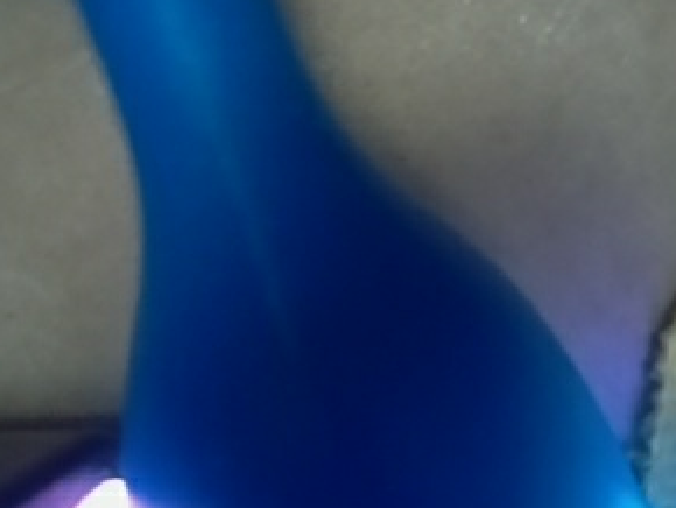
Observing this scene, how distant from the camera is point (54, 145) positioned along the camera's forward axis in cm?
7.3

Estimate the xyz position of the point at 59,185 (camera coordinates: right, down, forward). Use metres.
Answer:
(-0.026, -0.006, 0.074)

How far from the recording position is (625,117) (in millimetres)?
72

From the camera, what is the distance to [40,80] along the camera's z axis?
0.072 metres

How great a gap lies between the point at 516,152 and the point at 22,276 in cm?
4.9

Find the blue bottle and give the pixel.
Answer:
[341,408]

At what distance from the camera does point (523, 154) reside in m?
0.073

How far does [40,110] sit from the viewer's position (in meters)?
0.073

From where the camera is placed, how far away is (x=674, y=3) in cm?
7.1

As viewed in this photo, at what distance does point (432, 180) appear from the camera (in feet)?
0.241

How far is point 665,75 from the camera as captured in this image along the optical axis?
2.83 inches

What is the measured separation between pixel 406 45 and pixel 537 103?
0.014m

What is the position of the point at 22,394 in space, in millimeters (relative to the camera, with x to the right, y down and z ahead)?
(-30, 14, 76)

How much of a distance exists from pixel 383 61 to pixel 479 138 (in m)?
0.012
